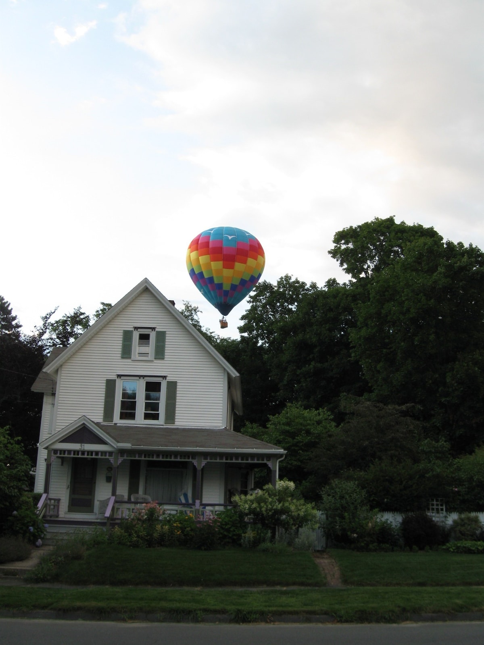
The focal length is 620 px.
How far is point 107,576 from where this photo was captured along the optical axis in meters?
14.7

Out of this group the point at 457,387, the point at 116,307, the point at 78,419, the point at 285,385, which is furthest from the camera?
the point at 285,385

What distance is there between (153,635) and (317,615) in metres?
3.20

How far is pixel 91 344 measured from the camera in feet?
86.1

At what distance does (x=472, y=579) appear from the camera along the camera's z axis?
14984mm

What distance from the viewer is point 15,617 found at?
11.3 m

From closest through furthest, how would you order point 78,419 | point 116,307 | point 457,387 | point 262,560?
point 262,560 < point 78,419 < point 116,307 < point 457,387

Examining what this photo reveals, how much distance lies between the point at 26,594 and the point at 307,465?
15957 millimetres

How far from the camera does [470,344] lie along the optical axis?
36.4 metres

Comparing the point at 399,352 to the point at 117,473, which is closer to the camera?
the point at 117,473

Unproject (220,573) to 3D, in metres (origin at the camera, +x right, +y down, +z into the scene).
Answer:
(-0.53, 6.15, 15.13)

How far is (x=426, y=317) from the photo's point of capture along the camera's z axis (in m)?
36.2

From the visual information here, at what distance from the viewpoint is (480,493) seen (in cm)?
2169

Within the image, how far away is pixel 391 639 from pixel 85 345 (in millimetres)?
19088

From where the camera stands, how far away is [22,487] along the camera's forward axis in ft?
63.7

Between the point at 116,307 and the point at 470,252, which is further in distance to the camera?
the point at 470,252

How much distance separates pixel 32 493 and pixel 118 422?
422 cm

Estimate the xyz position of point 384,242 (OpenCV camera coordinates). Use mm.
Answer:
(10925, -6183, 47406)

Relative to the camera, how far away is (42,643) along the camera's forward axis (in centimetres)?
948

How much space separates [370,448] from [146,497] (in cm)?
896

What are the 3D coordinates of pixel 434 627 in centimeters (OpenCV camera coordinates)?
(348, 549, 1111)

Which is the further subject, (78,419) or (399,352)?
(399,352)

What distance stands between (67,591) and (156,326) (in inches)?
567
